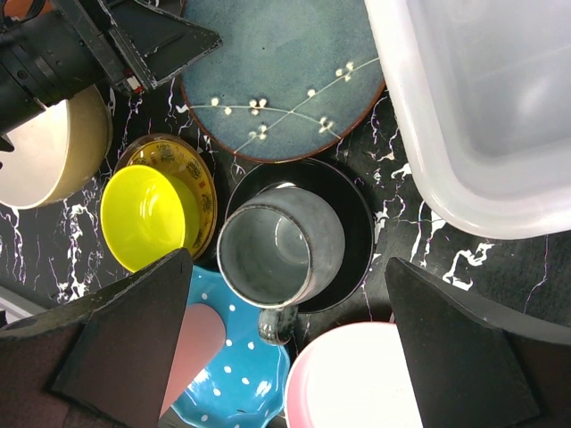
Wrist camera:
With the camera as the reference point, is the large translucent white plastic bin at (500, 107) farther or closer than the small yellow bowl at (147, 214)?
Closer.
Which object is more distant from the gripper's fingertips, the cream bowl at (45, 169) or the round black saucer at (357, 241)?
The cream bowl.
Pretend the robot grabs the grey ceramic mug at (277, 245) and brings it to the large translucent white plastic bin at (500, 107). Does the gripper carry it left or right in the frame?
Right.
